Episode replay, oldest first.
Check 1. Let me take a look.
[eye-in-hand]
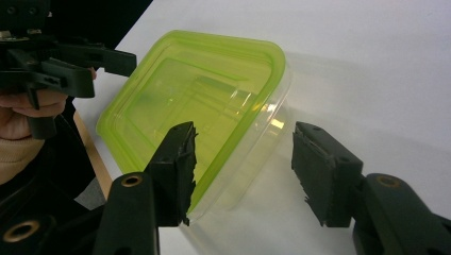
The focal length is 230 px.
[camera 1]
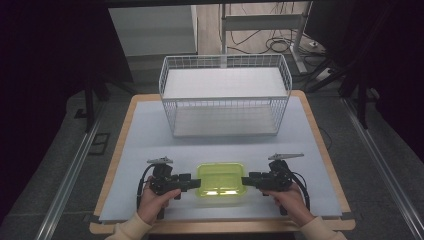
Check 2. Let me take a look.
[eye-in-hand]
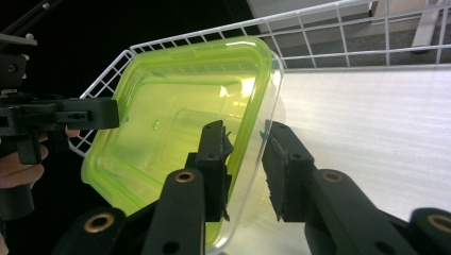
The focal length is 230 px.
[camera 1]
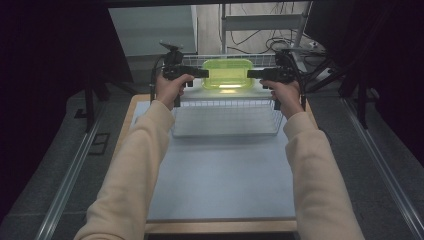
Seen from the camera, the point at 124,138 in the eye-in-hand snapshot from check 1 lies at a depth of 19.4 cm.
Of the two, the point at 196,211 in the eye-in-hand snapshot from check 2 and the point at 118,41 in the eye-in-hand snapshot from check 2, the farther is the point at 118,41 in the eye-in-hand snapshot from check 2.
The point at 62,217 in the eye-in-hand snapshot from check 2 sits 110.0 cm from the camera.
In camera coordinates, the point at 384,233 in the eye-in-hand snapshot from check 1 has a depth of 5.2 cm.
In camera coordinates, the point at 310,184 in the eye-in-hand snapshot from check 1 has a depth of 8.5 cm.
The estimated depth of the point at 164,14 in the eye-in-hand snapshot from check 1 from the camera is 37.7 cm.
